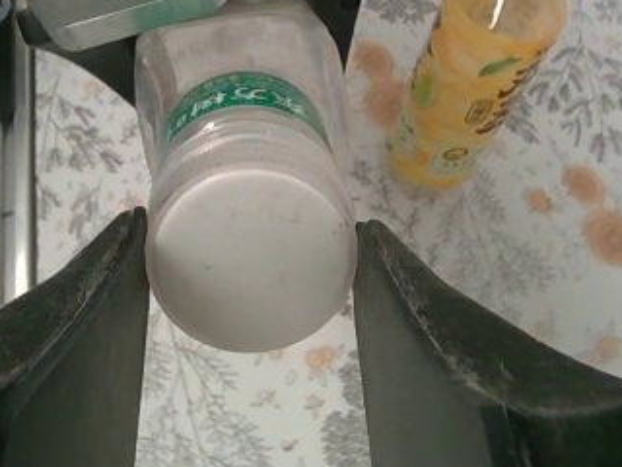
[request] If the white cap at column 253, row 224 were exchanged with the yellow bottle at column 504, row 6, would the white cap at column 253, row 224 have to travel leftward in the camera's view?
[reply] no
[request] With fake shallow focus locked on the nearest part of the scene, which of the white cap at column 253, row 224 or the yellow bottle at column 504, row 6 would look softer?
[reply] the yellow bottle
[request] Reading the scene left to right like a line of text, which comes first, the yellow bottle at column 504, row 6 or the white cap at column 253, row 224?
[reply] the white cap
[request] With equal real widths, which would appear narrower in the image: the yellow bottle at column 504, row 6 or the white cap at column 253, row 224?
[reply] the yellow bottle
[request] If this picture were rotated 90 degrees counterclockwise, which of the white cap at column 253, row 224 or the yellow bottle at column 504, row 6 would be further left?
[reply] the yellow bottle
